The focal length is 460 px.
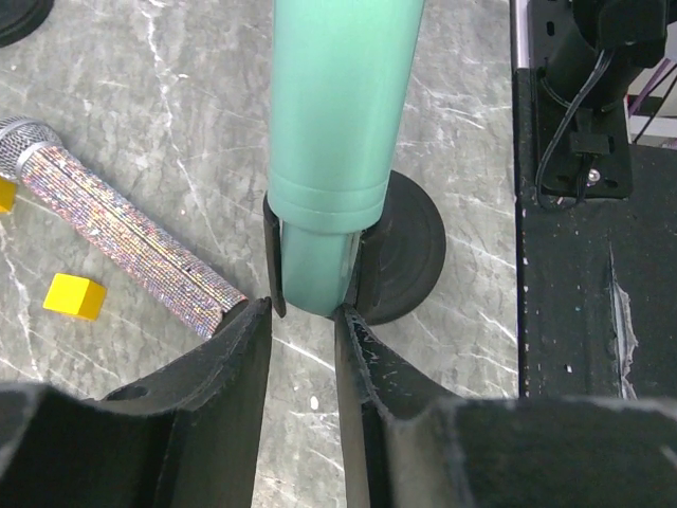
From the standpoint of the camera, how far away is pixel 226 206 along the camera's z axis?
0.347 m

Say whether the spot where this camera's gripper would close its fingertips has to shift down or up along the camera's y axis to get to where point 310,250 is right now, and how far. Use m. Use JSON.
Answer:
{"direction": "up", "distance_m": 0.019}

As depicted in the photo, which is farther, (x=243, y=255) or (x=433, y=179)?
(x=433, y=179)

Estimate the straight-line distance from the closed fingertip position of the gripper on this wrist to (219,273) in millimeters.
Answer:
195

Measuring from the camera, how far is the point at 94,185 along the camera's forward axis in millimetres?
309

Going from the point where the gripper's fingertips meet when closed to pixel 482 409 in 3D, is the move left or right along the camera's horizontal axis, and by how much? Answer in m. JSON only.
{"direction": "right", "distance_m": 0.022}

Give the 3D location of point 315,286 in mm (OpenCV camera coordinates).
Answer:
(-7, 10, 138)

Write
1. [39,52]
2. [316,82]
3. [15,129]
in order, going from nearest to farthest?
[316,82] → [15,129] → [39,52]

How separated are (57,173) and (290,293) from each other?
251 mm

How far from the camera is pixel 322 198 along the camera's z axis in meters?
0.118

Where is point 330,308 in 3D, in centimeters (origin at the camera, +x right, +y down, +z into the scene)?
(-0.3, 1.7, 14.6)

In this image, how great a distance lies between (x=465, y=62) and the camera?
0.396 meters

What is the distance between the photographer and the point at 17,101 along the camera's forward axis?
0.378m

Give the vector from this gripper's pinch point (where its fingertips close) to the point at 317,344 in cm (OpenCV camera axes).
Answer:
(-0.3, 4.4, 16.4)

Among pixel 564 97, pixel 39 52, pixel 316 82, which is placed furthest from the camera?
pixel 39 52

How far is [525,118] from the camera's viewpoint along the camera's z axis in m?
0.374

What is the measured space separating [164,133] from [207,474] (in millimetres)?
349

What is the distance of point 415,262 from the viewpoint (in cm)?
32.2

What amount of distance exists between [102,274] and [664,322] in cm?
39.8

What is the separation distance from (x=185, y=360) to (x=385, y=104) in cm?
7.1

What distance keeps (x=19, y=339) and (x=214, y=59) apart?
270 mm

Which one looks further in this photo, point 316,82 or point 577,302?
point 577,302

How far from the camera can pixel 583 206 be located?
1.135ft

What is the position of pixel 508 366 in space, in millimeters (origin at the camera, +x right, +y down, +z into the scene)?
(114, 76, 310)

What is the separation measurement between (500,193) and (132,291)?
0.284 meters

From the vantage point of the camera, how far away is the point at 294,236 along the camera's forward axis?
0.129 m
